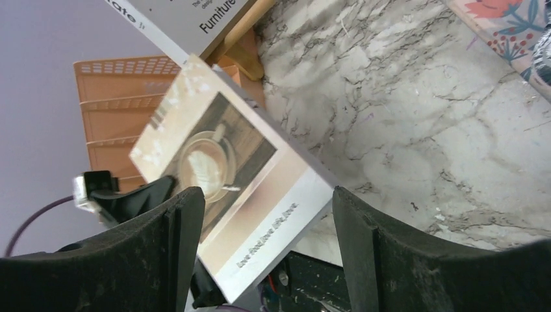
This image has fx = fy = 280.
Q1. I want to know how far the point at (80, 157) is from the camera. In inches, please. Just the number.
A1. 26.5

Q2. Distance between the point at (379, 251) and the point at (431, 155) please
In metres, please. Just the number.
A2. 0.220

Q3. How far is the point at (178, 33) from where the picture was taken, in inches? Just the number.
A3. 13.8

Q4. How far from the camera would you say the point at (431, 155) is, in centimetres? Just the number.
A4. 26.5

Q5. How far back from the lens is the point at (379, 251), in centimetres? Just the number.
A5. 8.0

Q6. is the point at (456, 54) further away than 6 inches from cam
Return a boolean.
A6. true

